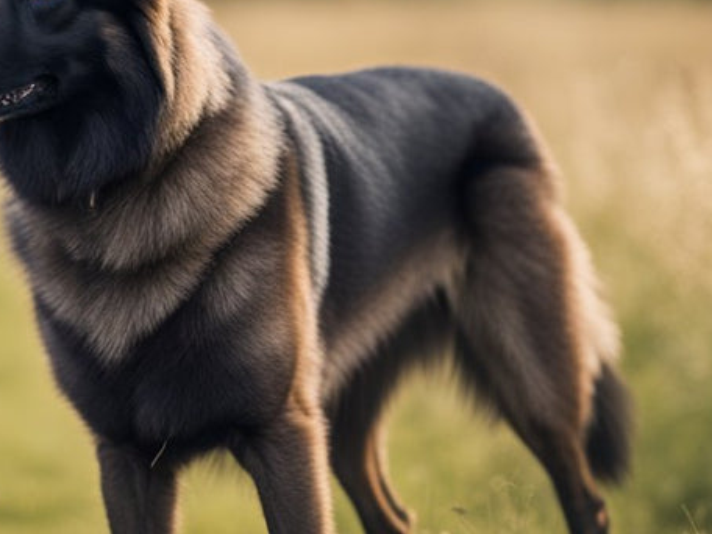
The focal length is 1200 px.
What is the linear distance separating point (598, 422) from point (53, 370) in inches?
86.5

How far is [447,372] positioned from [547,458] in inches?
18.5

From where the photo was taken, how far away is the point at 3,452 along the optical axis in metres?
6.11

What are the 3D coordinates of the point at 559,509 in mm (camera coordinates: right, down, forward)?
(803, 963, 4823)

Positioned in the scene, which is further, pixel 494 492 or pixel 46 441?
pixel 46 441

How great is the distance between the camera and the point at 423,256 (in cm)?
418

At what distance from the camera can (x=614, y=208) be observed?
8.46 meters

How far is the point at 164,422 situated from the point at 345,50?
1368cm

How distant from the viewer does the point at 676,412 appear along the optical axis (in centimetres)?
594

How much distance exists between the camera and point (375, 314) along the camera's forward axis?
4001 millimetres

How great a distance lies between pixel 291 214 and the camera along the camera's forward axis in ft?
10.9

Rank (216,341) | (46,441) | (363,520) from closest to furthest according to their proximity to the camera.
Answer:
(216,341) → (363,520) → (46,441)

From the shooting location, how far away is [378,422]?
439 cm

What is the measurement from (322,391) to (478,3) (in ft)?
60.2

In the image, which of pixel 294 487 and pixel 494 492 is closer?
pixel 294 487

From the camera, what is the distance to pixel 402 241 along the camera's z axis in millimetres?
4029

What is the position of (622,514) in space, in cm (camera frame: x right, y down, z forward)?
(110, 103, 506)

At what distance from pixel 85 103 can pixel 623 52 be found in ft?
33.7

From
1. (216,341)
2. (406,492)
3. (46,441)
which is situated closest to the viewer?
(216,341)

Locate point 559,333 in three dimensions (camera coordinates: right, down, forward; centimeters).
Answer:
(73, 24, 436)

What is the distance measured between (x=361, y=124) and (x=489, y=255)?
0.70 metres

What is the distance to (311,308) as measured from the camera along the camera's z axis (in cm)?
335

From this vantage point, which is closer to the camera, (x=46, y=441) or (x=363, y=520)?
(x=363, y=520)
